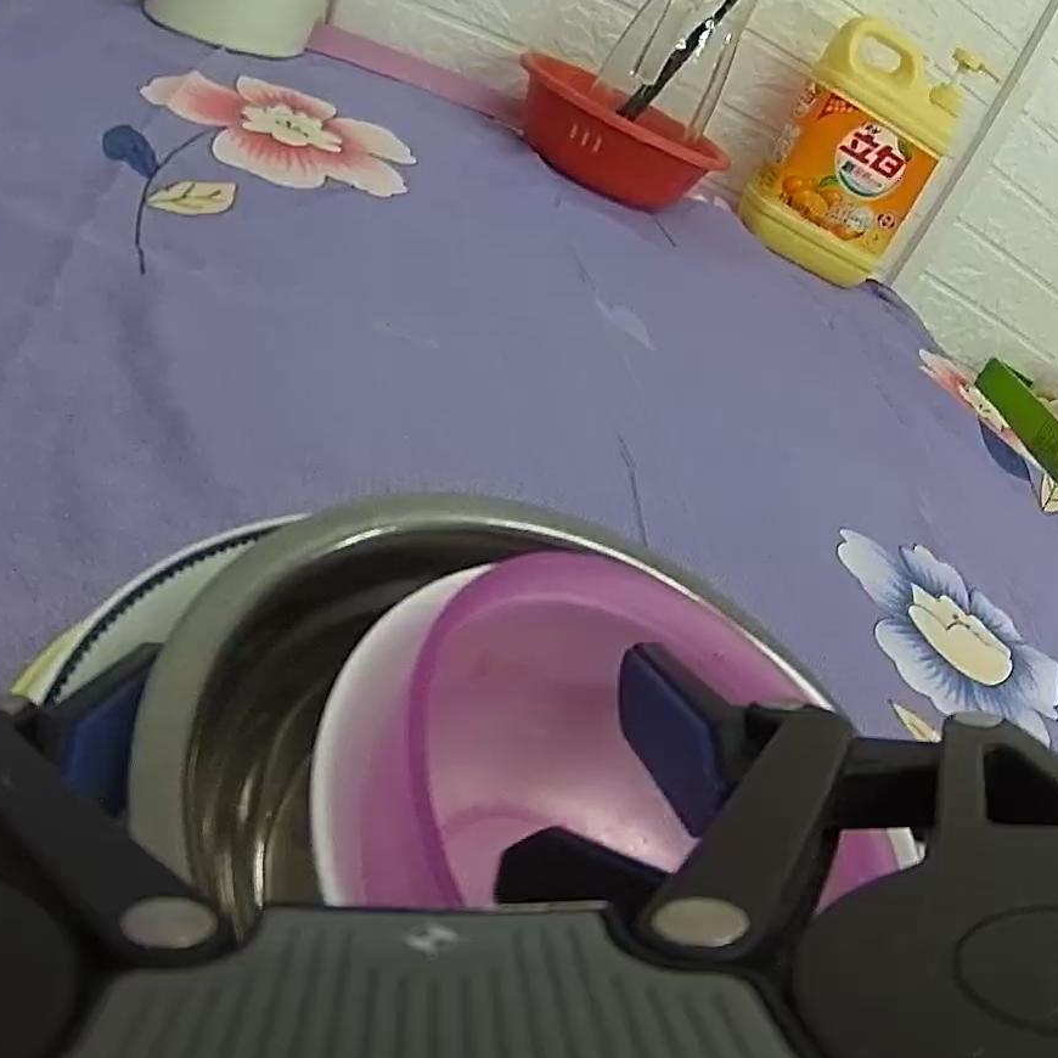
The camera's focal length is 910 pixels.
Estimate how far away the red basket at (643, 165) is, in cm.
68.7
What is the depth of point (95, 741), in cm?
10.8
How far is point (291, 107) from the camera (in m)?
0.525
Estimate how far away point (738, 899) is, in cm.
6.2
